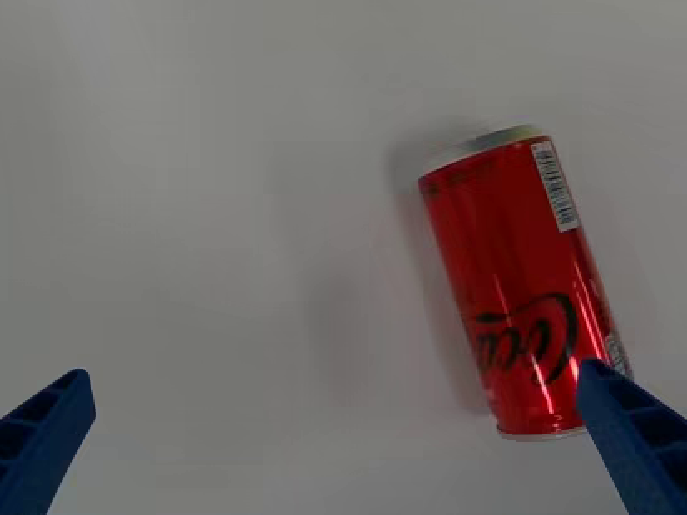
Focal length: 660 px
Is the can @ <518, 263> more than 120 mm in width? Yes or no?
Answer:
no
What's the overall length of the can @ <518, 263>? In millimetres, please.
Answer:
The longest measurement of the can @ <518, 263> is around 104 mm.
